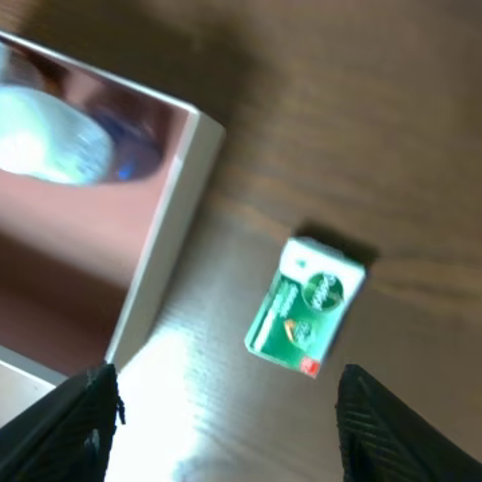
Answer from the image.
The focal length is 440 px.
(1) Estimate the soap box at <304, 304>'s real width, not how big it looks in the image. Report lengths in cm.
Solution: 5.3 cm.
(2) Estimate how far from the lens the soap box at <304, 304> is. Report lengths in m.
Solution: 0.301 m.
